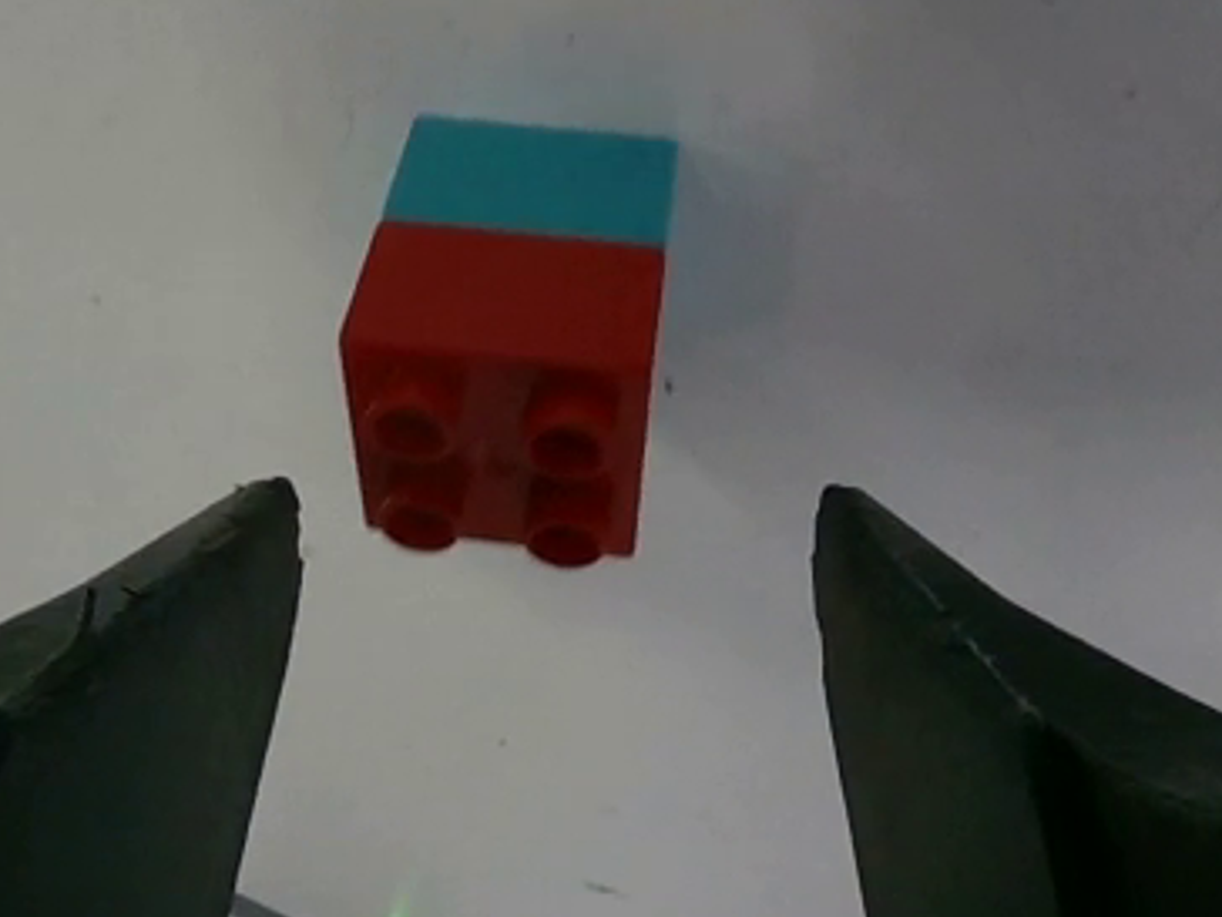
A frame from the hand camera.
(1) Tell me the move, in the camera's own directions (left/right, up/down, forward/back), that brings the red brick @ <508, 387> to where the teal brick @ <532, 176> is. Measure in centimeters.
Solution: Right: 0.2 cm; up: 2.4 cm; forward: 1.4 cm.
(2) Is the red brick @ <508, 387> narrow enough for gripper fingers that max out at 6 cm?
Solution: Yep.
